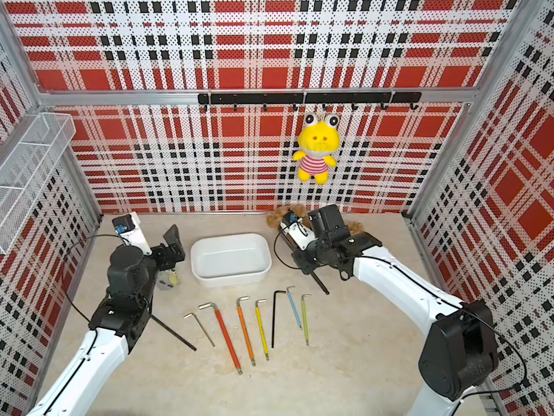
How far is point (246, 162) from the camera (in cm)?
113.3
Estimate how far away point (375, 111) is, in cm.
97.7
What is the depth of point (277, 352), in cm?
91.3
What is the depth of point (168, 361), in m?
0.905
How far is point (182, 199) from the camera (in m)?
1.259
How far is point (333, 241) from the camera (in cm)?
68.5
